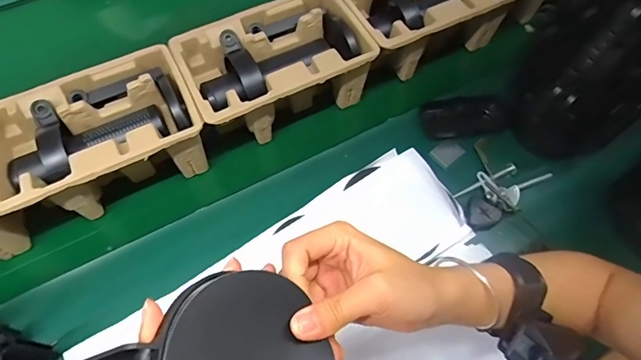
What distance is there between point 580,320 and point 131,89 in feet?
1.681

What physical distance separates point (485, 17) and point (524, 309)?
409 mm

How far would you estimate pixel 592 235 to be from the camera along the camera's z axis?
1.739 ft

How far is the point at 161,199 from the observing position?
56.6cm

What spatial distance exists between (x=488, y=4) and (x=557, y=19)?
0.147m

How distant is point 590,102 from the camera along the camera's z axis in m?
0.470

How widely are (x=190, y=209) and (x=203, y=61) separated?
0.198m

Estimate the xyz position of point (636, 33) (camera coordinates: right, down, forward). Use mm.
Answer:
(262, -123, 361)

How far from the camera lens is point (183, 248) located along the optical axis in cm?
53.8

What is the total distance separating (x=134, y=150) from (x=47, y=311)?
0.671 feet

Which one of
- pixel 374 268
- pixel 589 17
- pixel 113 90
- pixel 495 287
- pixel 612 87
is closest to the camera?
pixel 374 268

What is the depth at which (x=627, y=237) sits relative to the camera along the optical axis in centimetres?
49.5

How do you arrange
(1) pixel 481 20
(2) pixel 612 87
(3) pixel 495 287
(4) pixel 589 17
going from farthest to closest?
(1) pixel 481 20 > (2) pixel 612 87 > (4) pixel 589 17 > (3) pixel 495 287

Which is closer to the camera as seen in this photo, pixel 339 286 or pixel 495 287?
pixel 339 286

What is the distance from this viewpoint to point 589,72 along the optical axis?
0.436 meters

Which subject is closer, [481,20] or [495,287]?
[495,287]

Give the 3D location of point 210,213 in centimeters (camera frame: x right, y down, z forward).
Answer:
(-14.2, 4.2, 54.3)

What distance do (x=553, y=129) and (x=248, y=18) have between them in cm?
40.4

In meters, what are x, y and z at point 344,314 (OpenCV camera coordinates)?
(0.013, 0.078, 0.257)

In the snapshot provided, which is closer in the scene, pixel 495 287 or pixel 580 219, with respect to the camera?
pixel 495 287

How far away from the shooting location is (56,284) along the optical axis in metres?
0.473

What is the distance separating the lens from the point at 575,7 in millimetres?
389

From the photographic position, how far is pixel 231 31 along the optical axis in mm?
522
